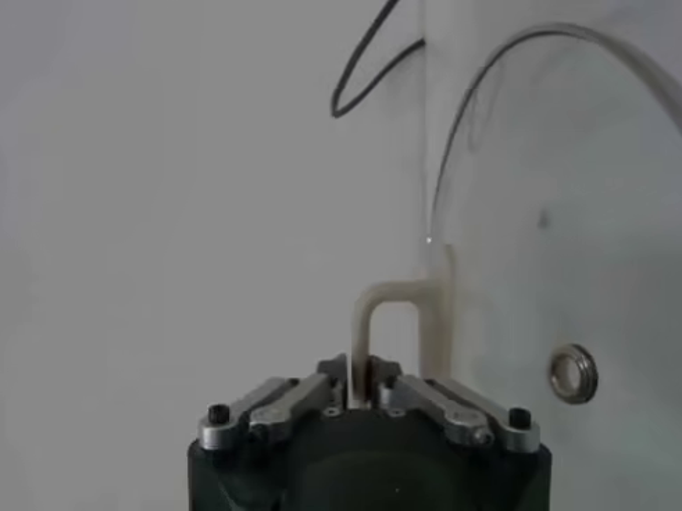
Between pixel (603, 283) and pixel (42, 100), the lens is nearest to pixel (603, 283).
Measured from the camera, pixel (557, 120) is 9.5 inches away.
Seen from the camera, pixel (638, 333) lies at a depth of 7.0 inches.
